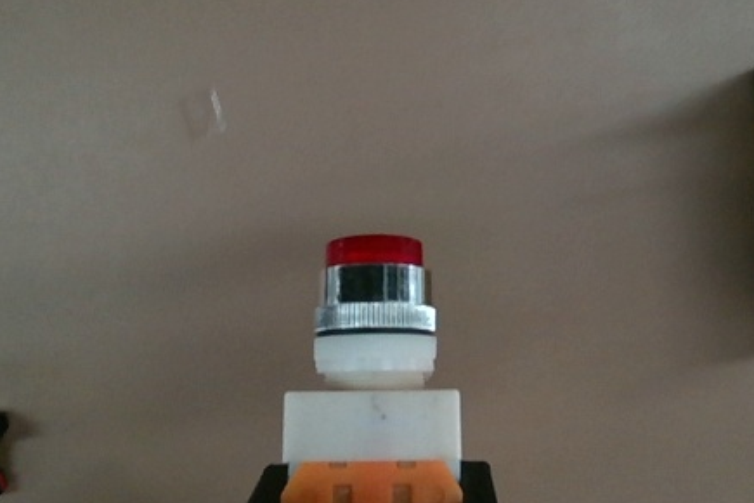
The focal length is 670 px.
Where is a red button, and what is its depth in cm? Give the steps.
Pixel: (363, 248)
Edge pixels: (326, 251), (421, 249)
Size in pixels = sqrt((421 - 326)**2 + (251 - 249)**2) = 95 px
Real size ~ 2.3 cm
Distance from the camera = focal length * real size / size in pixels = 670 * 2.3 / 95 = 16.2 cm
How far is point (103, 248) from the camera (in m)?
0.455
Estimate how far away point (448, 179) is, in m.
0.436
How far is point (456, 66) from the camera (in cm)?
42.4
